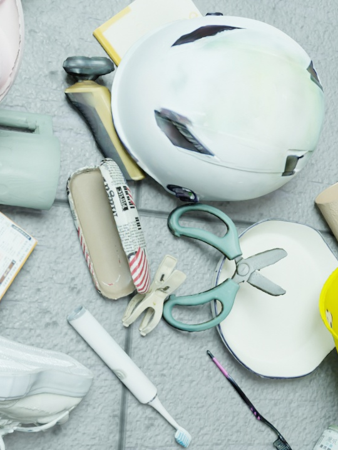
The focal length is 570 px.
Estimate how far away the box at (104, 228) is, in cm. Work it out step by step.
Edge pixels: (91, 167), (128, 294)
True size ≈ 15.4 cm
Size in pixels = √((128 - 91)² + (294 - 167)²) = 132 px
Distance from the camera = focal length · true size / size in pixels = 570 · 15.4 / 132 = 66.5 cm
